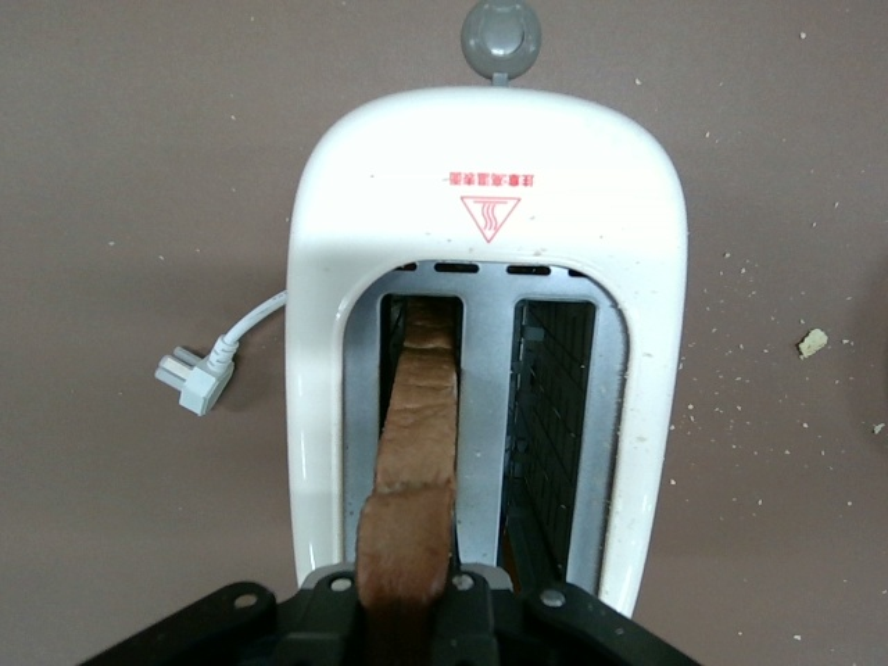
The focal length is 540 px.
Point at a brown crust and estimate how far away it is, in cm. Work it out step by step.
Pixel: (414, 472)
Endpoints: (373, 480), (453, 485)
Apparent size = √((453 − 373)² + (485 − 480)²) = 80 px
Real size ≈ 1.8 cm
Distance from the camera = focal length × real size ÷ apparent size = 540 × 1.8 ÷ 80 = 12.2 cm
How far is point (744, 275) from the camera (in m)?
0.327
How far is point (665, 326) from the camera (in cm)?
16.7
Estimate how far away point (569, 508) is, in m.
0.188
